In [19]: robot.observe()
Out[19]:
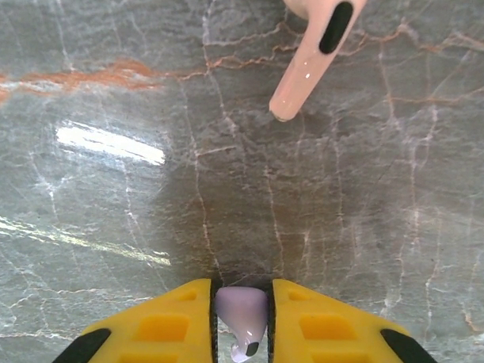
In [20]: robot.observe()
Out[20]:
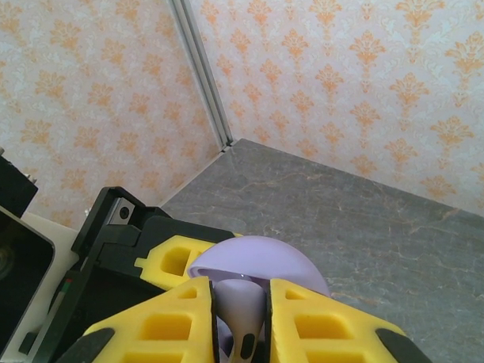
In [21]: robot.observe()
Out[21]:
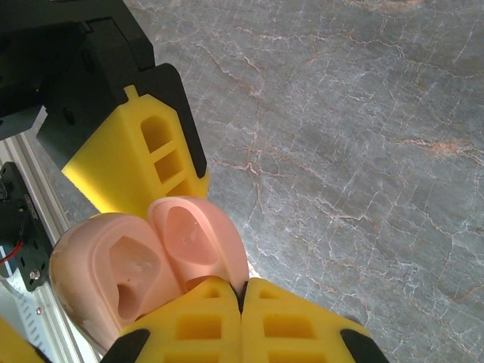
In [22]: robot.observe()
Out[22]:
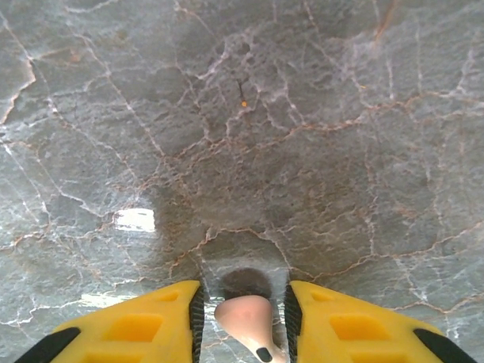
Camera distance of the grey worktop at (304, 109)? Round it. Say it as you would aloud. seven centimetres
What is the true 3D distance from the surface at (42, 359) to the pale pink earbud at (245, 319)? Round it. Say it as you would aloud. five centimetres
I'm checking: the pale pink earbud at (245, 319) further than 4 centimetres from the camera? yep
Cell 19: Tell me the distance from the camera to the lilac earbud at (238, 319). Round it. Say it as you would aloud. nine centimetres
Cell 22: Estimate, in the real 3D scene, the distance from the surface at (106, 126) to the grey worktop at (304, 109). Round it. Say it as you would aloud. five centimetres
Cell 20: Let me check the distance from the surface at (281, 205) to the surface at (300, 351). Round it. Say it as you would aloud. sixty-three centimetres
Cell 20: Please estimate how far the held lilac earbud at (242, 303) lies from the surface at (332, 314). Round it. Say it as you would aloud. three centimetres
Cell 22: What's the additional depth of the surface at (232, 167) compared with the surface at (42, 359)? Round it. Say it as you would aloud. two centimetres
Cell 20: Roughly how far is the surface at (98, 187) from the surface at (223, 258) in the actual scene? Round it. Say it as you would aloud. seventy centimetres
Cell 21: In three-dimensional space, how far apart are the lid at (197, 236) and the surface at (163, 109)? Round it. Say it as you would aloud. four centimetres
